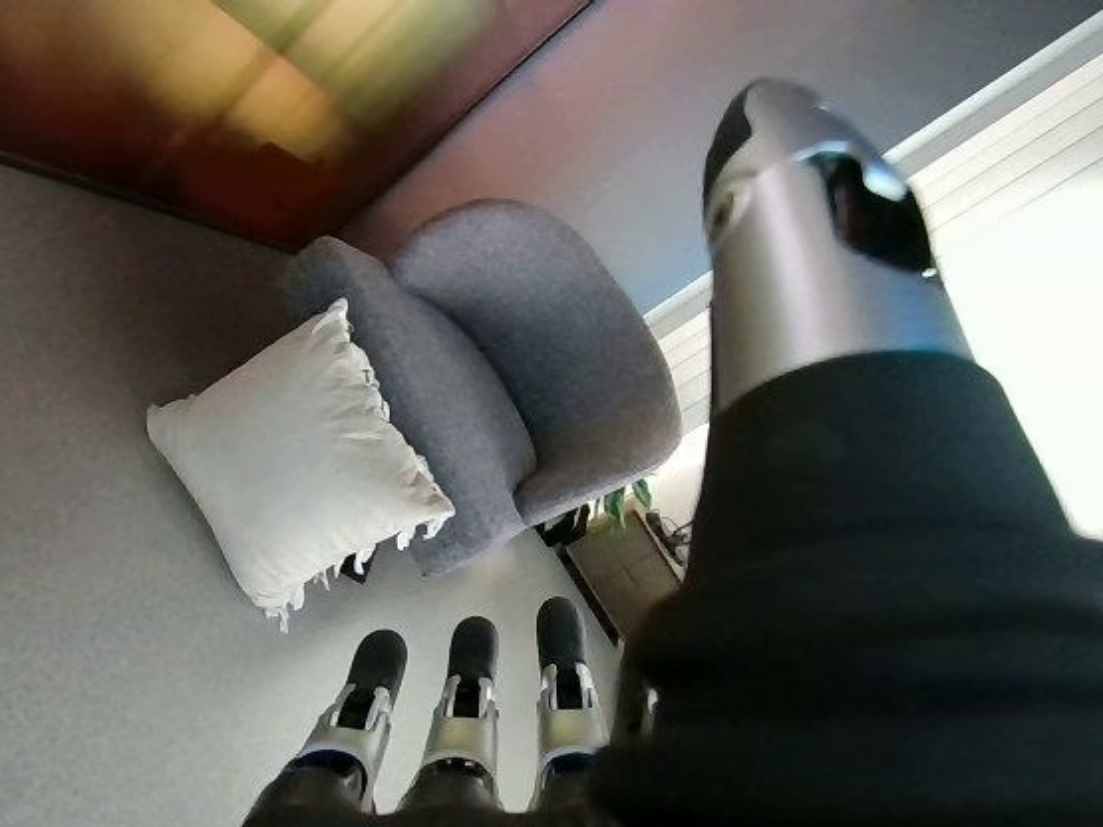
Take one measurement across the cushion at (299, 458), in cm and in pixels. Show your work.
Physical size ≈ 34.8 cm
Edges: (245, 365), (353, 552)
Apparent size = √((353 - 245)² + (552 - 365)²) = 216 px
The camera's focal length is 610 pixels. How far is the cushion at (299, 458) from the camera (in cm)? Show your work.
Distance from the camera = focal length · physical size / apparent size = 610 · 34.8 / 216 = 98.3 cm
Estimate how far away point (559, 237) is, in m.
1.441
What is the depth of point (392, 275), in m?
1.246
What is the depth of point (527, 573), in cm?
209.0
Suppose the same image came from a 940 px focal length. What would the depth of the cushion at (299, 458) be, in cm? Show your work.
Distance from the camera = focal length · physical size / apparent size = 940 · 34.8 / 216 = 151.4 cm
